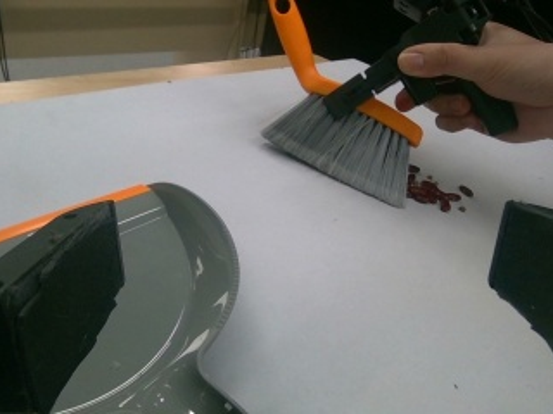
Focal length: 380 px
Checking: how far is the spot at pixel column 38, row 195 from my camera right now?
0.247 metres from the camera.

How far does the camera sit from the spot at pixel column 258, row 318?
Approximately 0.204 metres.

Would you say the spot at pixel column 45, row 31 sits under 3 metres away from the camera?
Yes.

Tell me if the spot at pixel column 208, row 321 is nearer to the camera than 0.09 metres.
No.

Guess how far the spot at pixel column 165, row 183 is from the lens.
It's roughly 0.260 metres from the lens.

